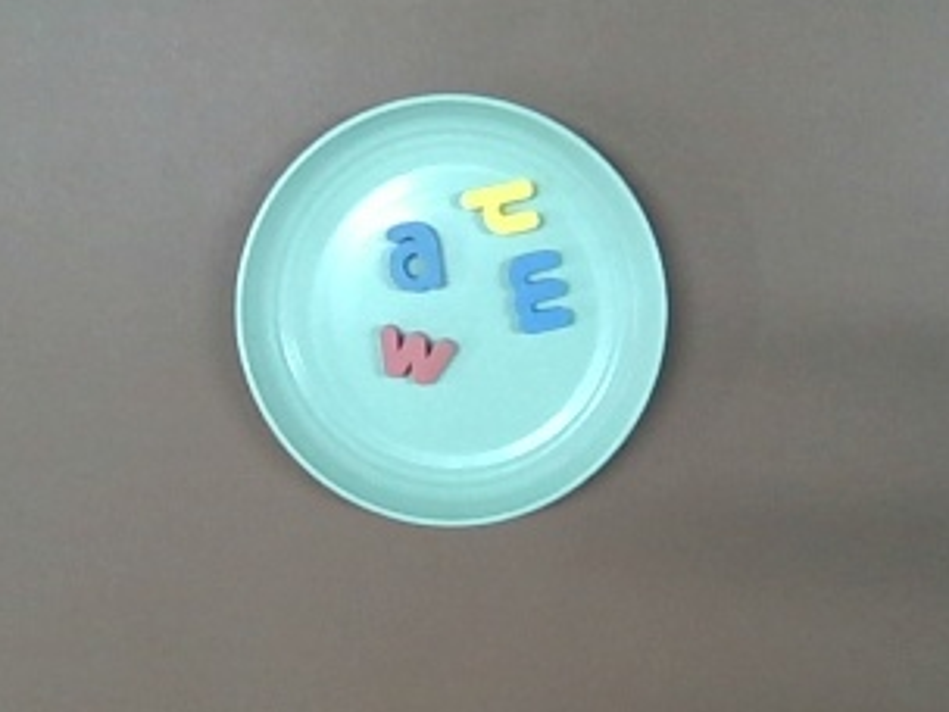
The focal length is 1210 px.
To fit around the blue plate, the fingers should spread 7.8 inches.
In this image, the depth of the blue plate is roughly 22.7 inches.
